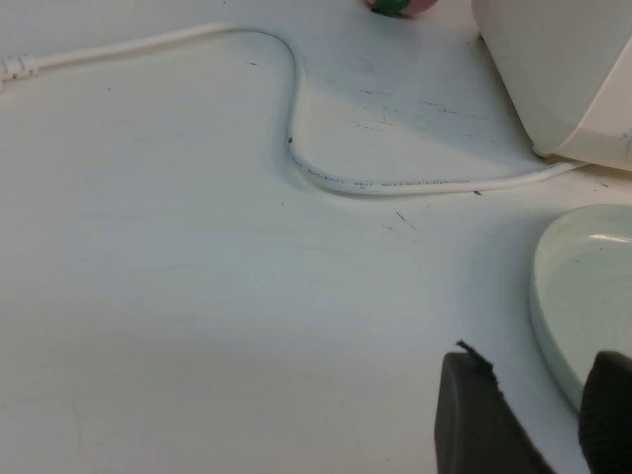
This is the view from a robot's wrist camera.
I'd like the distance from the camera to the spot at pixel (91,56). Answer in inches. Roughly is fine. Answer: Its depth is about 13 in.
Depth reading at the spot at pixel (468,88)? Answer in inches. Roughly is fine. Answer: It's about 18 in away.
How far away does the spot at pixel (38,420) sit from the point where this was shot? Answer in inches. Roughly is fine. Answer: Looks like 7 in.
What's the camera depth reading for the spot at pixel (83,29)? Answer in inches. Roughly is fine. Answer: The camera is 14 in from the spot at pixel (83,29).
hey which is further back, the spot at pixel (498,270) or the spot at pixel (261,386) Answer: The more distant is the spot at pixel (498,270).
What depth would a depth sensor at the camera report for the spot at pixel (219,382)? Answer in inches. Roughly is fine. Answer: I'd estimate 8 in.
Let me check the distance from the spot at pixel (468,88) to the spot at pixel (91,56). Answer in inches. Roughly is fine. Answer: I get 10 in.
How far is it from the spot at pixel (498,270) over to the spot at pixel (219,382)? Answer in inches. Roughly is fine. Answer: ~6 in
